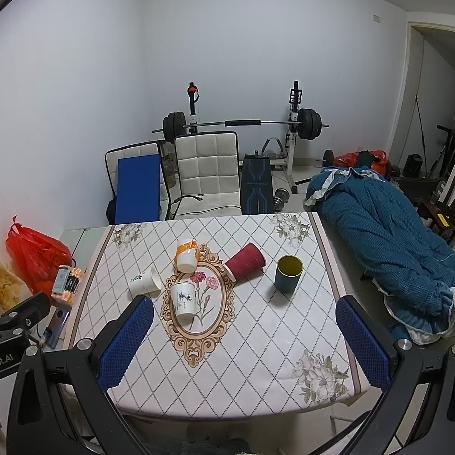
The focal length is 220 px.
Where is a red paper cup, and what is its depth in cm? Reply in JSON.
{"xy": [246, 265], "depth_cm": 65.0}
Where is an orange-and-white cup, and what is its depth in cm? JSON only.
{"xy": [186, 257], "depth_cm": 66.8}
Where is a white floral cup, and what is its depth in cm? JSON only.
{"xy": [183, 299], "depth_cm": 56.9}
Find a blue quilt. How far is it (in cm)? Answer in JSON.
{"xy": [389, 241], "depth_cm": 123.4}
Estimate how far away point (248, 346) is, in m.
0.538
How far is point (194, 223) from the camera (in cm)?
87.0
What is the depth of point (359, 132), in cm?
235.9
